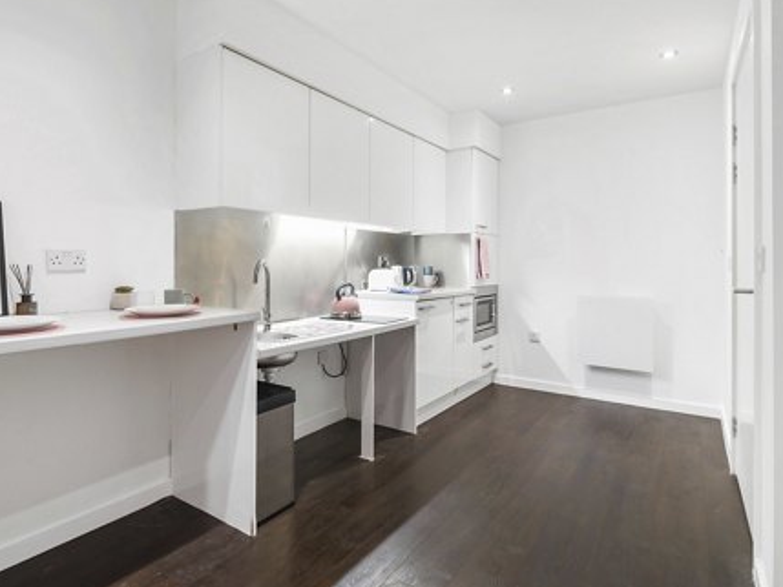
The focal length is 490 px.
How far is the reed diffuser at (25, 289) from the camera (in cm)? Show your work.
Edge pixels: (18, 264), (25, 315)
Actual size ≈ 20.5 cm
Size in the image = sqrt((25 - 18)^2 + (315 - 264)^2) = 51 px
Distance = focal length * actual size / size in the image = 490 * 20.5 / 51 = 197.0 cm
